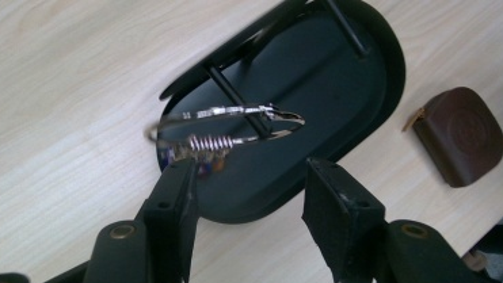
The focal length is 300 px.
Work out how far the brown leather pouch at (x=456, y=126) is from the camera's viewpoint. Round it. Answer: approx. 33 cm
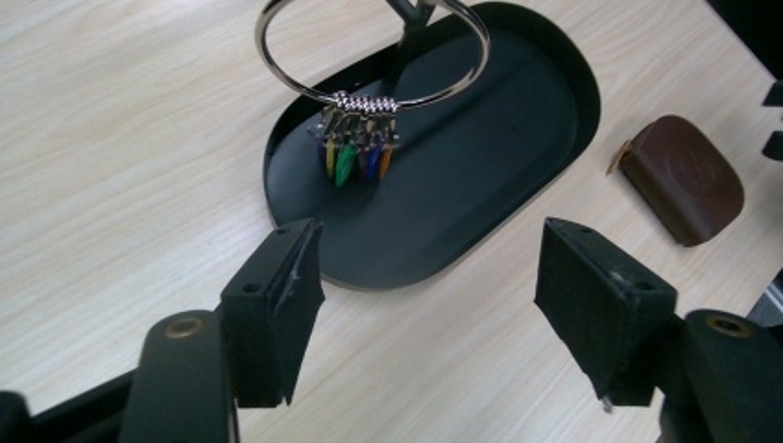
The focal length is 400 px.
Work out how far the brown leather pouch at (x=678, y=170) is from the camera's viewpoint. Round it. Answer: approx. 34 cm
